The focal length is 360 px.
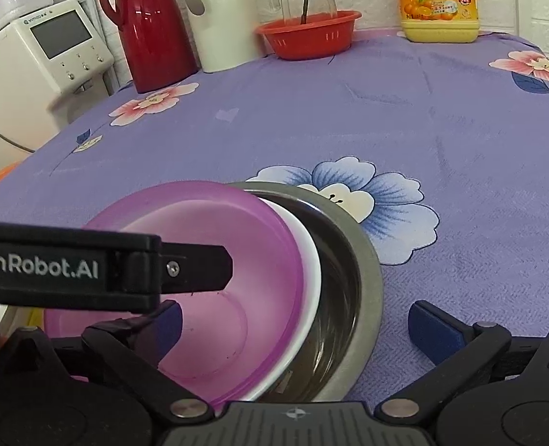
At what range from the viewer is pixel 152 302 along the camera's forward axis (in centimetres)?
7.9

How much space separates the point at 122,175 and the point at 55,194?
10.1cm

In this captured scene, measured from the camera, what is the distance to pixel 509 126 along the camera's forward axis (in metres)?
0.259

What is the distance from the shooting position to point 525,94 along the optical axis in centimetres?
30.1

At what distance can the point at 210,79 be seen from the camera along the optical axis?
0.581 metres

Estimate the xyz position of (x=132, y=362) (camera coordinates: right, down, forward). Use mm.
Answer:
(-31, 30, 71)

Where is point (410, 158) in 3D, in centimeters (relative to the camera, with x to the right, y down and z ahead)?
(10.1, -4.9, 25.4)

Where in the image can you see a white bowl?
(309,287)

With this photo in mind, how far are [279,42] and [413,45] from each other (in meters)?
0.227

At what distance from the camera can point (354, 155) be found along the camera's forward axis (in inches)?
10.84

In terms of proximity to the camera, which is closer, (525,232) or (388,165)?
(525,232)

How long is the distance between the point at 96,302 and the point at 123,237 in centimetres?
1.6

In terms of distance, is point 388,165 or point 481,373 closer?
point 481,373

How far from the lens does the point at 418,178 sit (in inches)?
9.20

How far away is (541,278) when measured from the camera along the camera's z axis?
0.468 feet

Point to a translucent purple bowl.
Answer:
(265, 287)

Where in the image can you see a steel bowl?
(355, 287)

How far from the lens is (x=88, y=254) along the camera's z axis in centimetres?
7.1

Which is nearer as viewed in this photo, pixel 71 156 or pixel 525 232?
pixel 525 232

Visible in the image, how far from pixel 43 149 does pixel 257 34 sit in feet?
1.465
